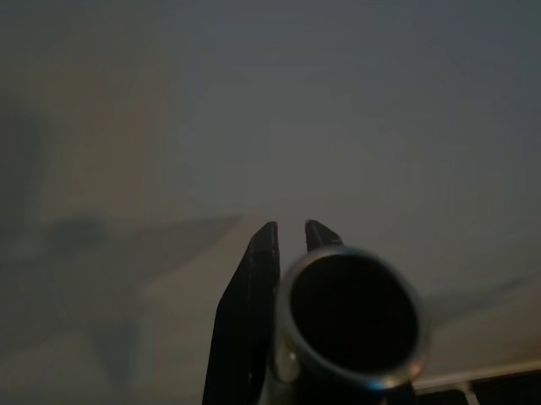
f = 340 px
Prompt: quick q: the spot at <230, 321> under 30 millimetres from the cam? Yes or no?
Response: no

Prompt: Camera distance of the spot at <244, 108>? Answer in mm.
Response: 124 millimetres

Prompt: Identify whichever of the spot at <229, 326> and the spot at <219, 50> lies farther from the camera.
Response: the spot at <219, 50>

